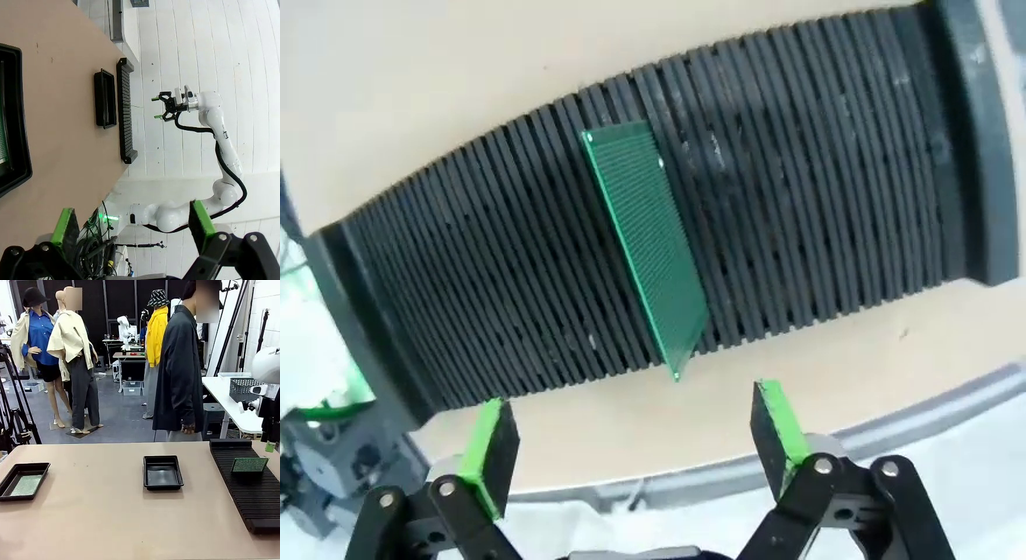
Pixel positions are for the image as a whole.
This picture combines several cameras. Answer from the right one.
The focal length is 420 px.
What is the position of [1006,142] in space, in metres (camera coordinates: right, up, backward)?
(0.203, 0.086, -0.173)

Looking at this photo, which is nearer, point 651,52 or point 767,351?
point 651,52

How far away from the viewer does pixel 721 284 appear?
25.0 cm

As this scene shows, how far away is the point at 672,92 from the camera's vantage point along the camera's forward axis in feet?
0.69

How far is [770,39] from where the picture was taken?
0.643 feet

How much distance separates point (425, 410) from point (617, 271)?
20.4 centimetres

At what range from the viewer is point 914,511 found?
73 millimetres

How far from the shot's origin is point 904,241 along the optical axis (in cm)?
22.7

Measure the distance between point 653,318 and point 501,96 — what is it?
0.577 feet

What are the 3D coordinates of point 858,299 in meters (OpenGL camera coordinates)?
(0.127, -0.006, -0.246)

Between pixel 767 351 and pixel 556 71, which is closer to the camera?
pixel 556 71

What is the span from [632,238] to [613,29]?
13.9 cm

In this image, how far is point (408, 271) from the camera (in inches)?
10.54

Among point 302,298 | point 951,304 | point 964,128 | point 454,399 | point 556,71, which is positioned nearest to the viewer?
point 964,128

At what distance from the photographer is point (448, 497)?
0.08 metres

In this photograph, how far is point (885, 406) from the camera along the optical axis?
0.969 feet

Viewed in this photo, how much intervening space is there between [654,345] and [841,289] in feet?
0.41
